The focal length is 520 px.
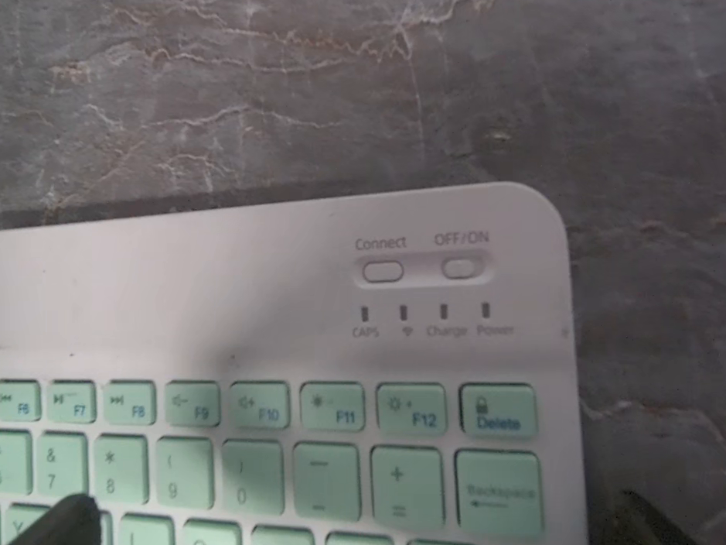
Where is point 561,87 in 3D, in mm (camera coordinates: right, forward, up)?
(40, 104, 35)

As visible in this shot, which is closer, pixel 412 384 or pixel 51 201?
pixel 412 384

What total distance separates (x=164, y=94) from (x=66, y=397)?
74 mm

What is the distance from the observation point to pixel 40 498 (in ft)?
0.424

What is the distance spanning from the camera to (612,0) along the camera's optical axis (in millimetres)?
102

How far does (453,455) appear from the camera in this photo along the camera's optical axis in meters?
0.107

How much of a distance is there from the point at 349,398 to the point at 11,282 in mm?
94

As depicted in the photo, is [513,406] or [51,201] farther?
[51,201]

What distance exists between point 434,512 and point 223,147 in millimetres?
88

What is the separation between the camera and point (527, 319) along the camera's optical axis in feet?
0.339

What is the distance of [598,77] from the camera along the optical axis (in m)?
0.103

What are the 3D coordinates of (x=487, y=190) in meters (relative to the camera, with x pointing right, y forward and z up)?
(0.025, 0.104, 0.016)

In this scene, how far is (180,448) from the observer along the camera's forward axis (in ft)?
0.395

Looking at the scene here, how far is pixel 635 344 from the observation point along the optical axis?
0.102 metres

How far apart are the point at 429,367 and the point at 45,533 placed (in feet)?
0.237

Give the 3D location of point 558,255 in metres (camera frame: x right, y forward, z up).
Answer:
(0.038, 0.101, 0.003)

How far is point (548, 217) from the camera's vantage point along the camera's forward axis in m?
0.101

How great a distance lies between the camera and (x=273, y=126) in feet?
0.391

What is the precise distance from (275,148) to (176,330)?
0.046m

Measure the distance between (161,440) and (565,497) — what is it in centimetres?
8.8
